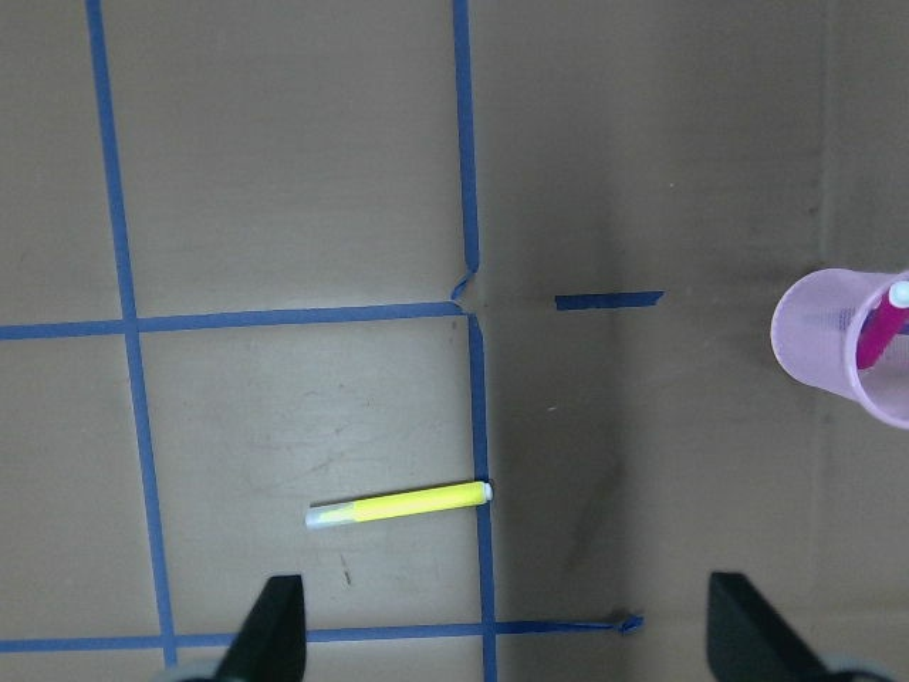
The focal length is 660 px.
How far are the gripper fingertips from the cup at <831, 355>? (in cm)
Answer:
30.0
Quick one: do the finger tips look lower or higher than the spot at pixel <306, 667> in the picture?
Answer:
higher
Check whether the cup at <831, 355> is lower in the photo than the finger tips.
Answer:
no
